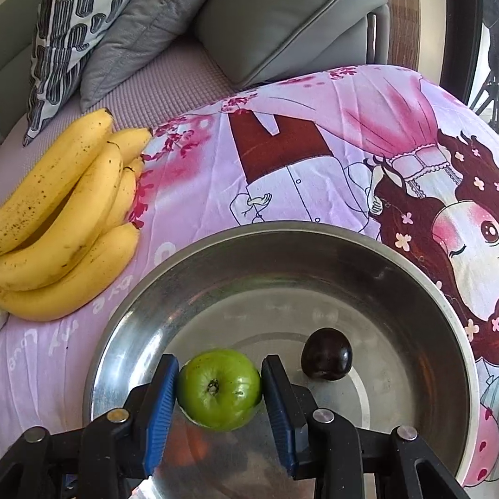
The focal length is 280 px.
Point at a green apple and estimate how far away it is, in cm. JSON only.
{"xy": [220, 389], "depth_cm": 10.4}
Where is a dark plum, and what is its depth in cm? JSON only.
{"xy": [326, 353], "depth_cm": 14.0}
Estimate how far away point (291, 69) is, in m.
0.276
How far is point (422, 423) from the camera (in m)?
0.122
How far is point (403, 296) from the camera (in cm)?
13.7
